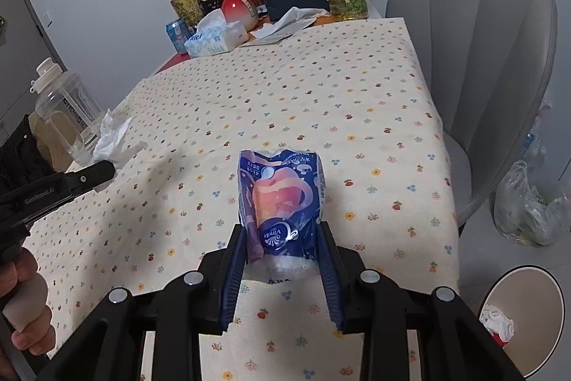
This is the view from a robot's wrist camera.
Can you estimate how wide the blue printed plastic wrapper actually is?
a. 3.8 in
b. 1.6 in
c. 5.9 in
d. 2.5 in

b

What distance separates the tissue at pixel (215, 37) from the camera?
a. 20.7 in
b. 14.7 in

a

